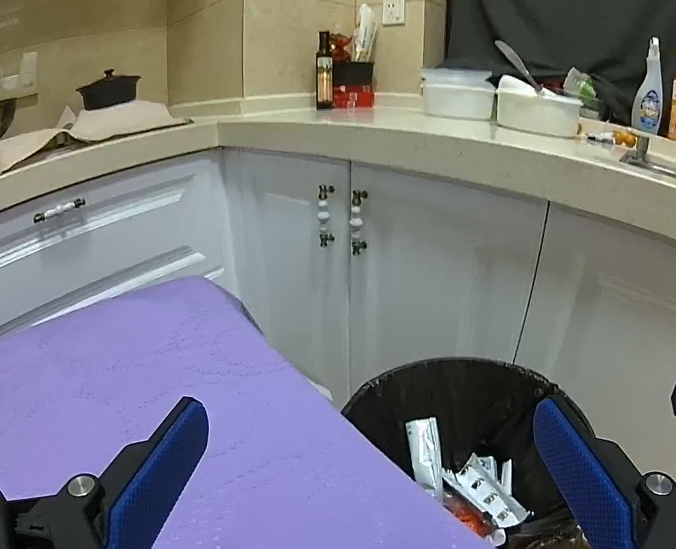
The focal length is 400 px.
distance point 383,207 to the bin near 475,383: 333mm
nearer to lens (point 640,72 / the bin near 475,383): the bin near 475,383
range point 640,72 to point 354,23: 909mm
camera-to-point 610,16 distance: 696mm
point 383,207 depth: 665mm
